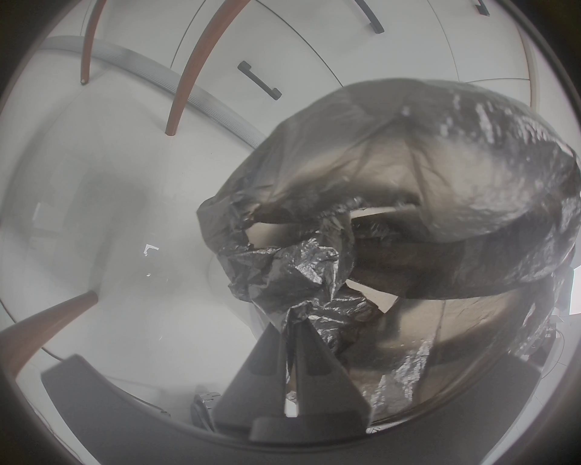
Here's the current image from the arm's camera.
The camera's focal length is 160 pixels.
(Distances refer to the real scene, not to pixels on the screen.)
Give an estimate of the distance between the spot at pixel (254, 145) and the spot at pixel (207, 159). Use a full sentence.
Going straight from the spot at pixel (254, 145) to the spot at pixel (207, 159) covers 17.4 centimetres.
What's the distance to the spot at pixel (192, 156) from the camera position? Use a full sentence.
From the viewpoint of this photo, the spot at pixel (192, 156) is 33.4 centimetres away.
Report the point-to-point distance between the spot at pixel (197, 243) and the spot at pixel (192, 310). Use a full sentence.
The straight-line distance between the spot at pixel (197, 243) and the spot at pixel (192, 310) is 15.2 centimetres.
